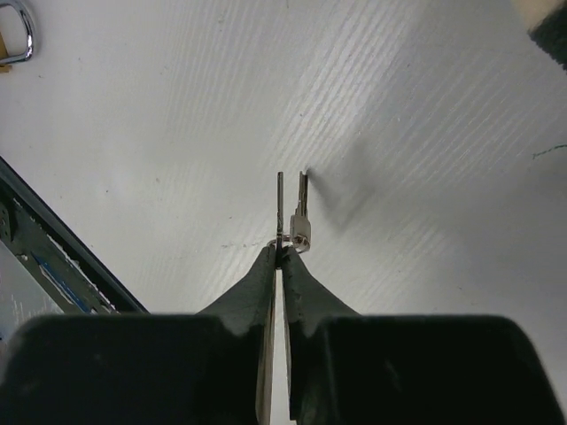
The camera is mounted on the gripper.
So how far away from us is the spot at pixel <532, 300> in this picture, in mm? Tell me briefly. 146 millimetres, roughly.
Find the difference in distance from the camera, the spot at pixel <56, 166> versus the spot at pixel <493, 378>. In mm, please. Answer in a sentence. It's 302 millimetres deeper.
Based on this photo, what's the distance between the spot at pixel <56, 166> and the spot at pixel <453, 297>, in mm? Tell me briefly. ~357 millimetres
